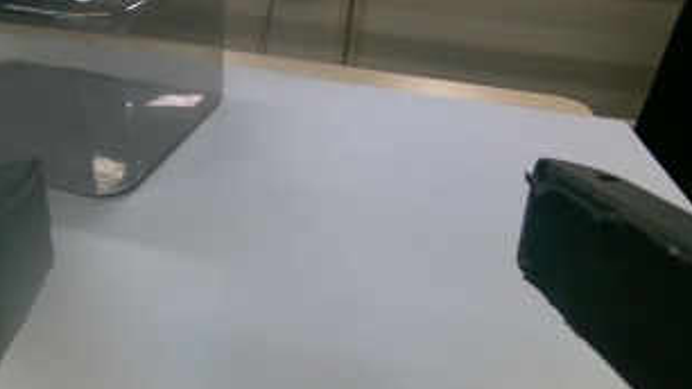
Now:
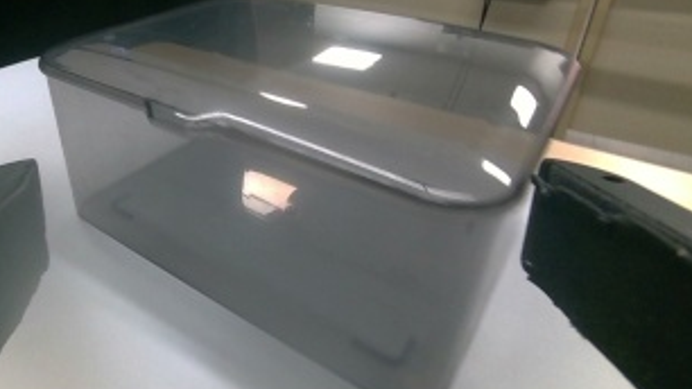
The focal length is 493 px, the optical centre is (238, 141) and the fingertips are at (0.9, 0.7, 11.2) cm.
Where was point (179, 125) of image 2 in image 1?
out of view
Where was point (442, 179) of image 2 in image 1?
[91, 8]
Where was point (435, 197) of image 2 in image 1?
[79, 18]
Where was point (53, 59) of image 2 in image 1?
out of view
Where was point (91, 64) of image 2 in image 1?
out of view
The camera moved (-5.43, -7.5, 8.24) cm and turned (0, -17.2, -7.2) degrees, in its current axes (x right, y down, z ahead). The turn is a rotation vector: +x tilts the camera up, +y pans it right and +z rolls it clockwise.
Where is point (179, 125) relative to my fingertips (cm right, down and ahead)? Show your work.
Same point in image 1: out of view, so can't triangulate
Estimated depth ~ 20.0 cm
Right of the camera = (x - centre x) * depth / focal length = (179 - 238) * 20.0 / 493 = -2.4 cm
Down from the camera = (y - centre y) * depth / focal length = (125 - 141) * 20.0 / 493 = -0.6 cm
From the fingertips = (right, down, depth) - fingertips = (-2.4, -0.6, 20.0) - (0.9, 0.7, 11.2) = (-3.3, -1.3, 8.8) cm
Between the fingers? no
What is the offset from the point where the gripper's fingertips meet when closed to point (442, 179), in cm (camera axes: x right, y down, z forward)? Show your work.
Same point in image 1: (91, 8)
Lens distortion: small
With the camera's turn undone = (91, 8) rotated by (0, 17.2, 7.2) degrees = (260, 5)
Disparity in x = 260 - 442 = -182 px
Pixels from centre = 260 - 238 = 22 px
Depth = (focal length * move right - pixels from centre * move ahead) / disparity = (493 * (-5.43) - 22 * 8.24) / (-182) = (-2676.99 - 181.28) / (-182) = -2858.27 / (-182) = 15.7 cm
Right of the camera = (x - centre x) * depth / focal length = (442 - 238) * 15.7 / 493 = 6.5 cm
Down from the camera = (y - centre y) * depth / focal length = (179 - 141) * 15.7 / 493 = 1.2 cm
From the fingertips = (right, down, depth) - fingertips = (6.5, 1.2, 15.7) - (0.9, 0.7, 11.2) = (5.6, 0.5, 4.5) cm
Between the fingers? no
